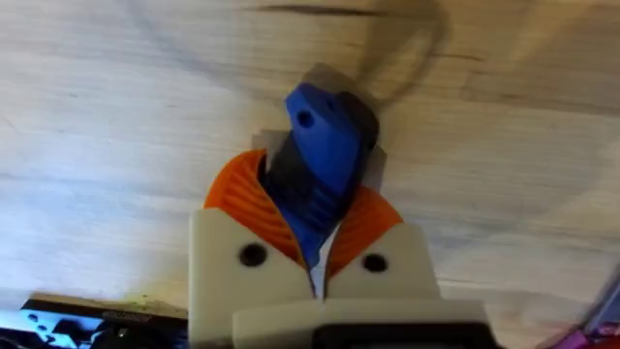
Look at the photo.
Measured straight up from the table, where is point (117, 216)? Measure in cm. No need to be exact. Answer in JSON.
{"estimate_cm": 0}
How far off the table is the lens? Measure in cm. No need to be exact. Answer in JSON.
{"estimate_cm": 16}
